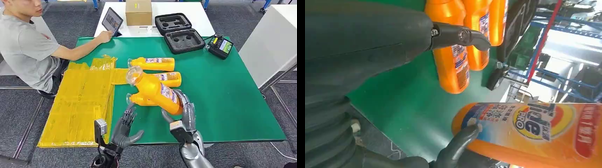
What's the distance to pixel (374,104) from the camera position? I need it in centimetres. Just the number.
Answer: 26.7
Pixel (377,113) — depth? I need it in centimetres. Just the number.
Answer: 28.3
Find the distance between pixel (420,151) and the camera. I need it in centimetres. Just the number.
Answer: 52.3
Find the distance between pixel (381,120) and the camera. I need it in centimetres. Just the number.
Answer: 29.8
